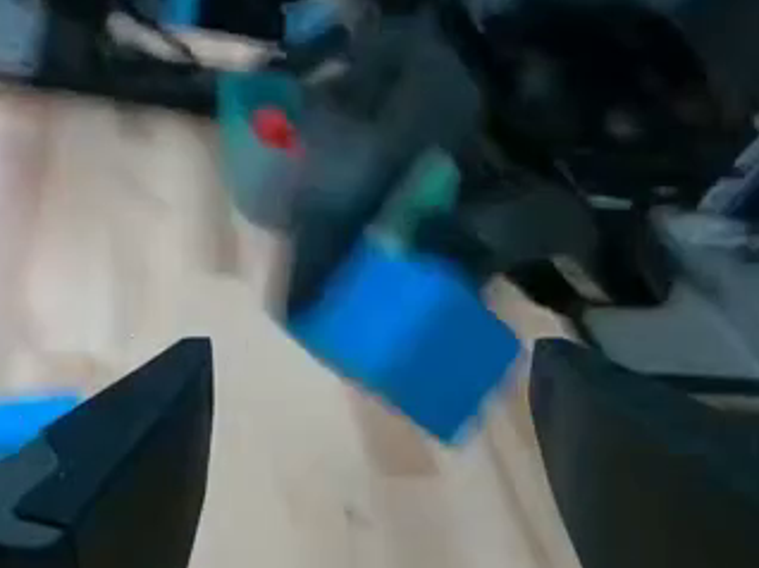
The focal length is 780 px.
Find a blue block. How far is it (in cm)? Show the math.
Pixel: (399, 328)
Endpoints: (335, 275), (492, 391)
Size in the image = sqrt((492 - 335)^2 + (391 - 275)^2) = 195 px
Real size ≈ 4.7 cm
Depth = focal length * real size / size in the image = 780 * 4.7 / 195 = 18.8 cm
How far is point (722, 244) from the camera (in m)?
2.713
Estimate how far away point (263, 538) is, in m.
0.355
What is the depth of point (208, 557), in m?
0.340
